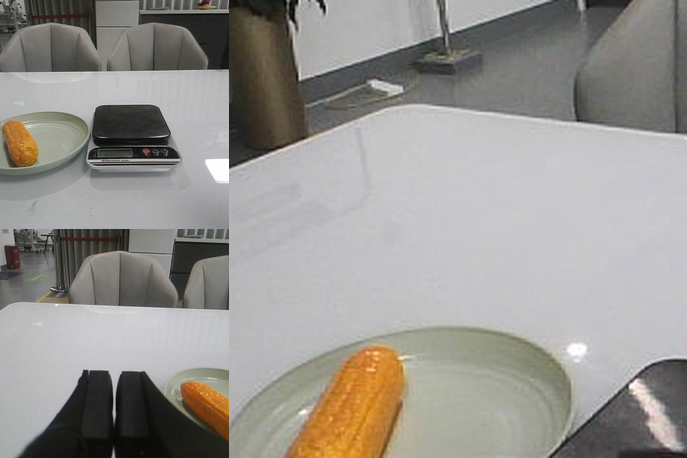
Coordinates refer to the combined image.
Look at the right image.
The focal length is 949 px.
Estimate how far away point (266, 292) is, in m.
0.76
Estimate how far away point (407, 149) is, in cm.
105.8
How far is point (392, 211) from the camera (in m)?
0.89
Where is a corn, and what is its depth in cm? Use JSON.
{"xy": [347, 430], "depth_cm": 49.3}
